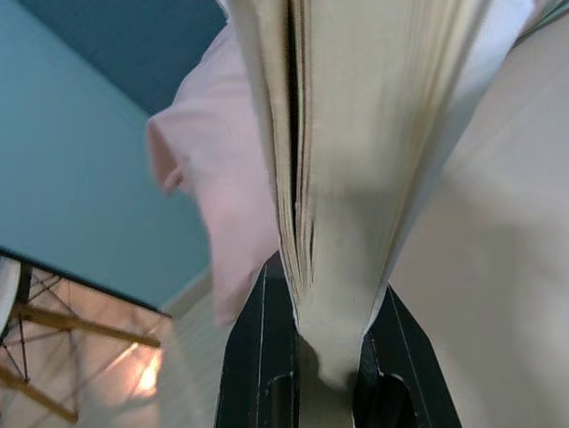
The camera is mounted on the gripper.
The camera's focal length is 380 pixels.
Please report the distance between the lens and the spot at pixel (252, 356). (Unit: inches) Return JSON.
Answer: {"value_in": 2.6}
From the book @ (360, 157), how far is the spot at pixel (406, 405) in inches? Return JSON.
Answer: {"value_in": 1.6}
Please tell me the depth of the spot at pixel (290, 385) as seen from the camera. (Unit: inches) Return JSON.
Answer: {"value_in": 2.5}
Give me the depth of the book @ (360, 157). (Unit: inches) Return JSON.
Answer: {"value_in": 2.2}
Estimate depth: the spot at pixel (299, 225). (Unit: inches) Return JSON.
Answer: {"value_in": 2.4}
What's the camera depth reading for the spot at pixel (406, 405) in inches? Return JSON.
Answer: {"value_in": 2.5}
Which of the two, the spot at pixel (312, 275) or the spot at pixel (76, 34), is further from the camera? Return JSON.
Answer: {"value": "spot at pixel (76, 34)"}
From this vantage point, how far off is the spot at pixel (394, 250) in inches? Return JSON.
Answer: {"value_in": 2.4}
